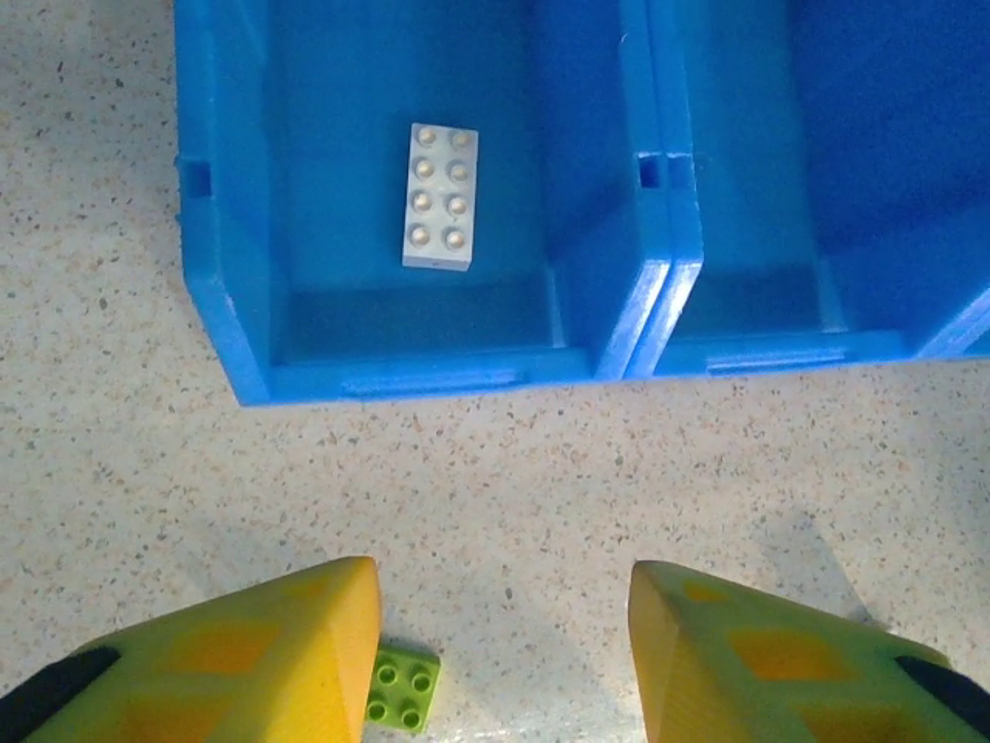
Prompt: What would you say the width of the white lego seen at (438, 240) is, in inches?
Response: Approximately 1.2 in.

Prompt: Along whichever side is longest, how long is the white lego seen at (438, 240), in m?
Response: Around 0.067 m, longest side.

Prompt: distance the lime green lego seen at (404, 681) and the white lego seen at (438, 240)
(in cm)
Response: Approximately 20.1 cm.

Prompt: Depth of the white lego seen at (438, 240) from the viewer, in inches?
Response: Depth: 10.9 in.

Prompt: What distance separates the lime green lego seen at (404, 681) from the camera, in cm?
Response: 27.1 cm or so.

